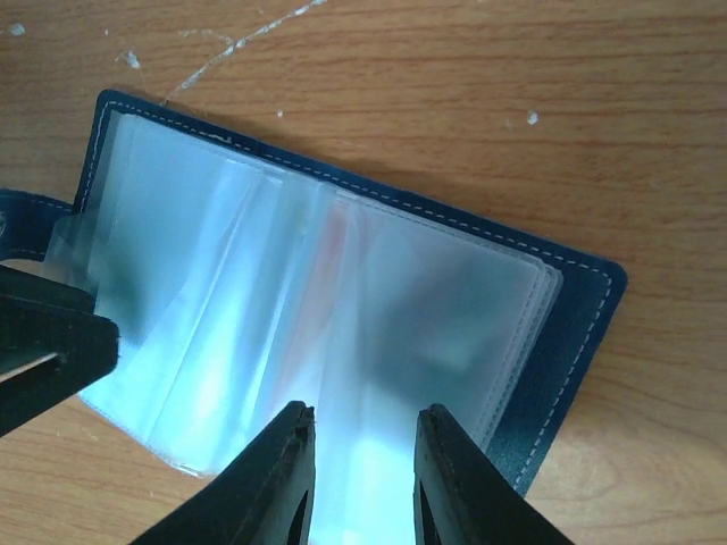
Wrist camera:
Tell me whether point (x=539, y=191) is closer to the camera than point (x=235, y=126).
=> Yes.
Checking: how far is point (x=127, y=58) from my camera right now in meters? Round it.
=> 0.14
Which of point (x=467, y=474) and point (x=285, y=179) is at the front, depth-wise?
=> point (x=467, y=474)
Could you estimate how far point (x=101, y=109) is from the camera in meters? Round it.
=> 0.14
